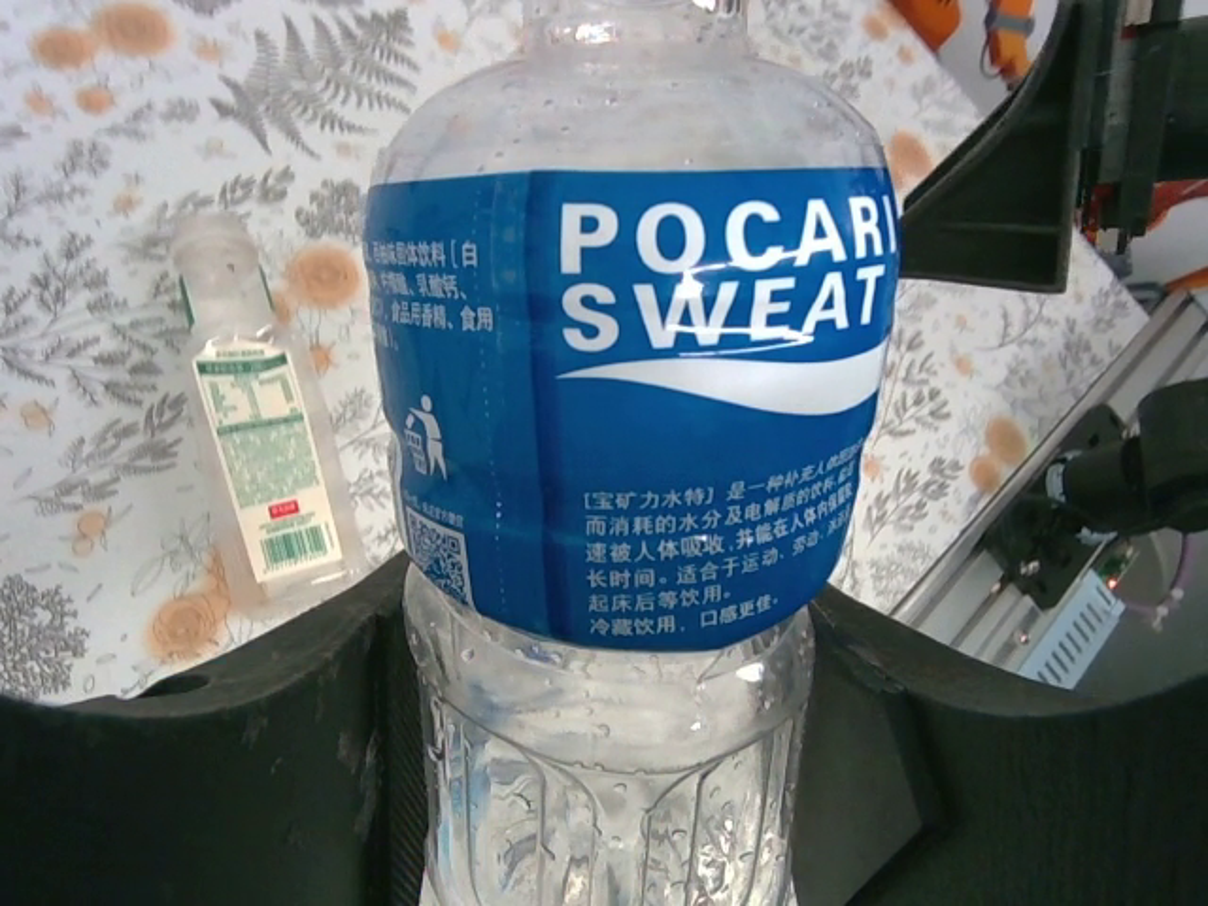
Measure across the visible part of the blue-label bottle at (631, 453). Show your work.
True size ≈ 5.3 cm
Edge pixels: (397, 453), (861, 453)
Apparent size = 861 - 397 = 464 px
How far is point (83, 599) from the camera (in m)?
0.346
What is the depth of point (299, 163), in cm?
45.2
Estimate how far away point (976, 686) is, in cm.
7.5
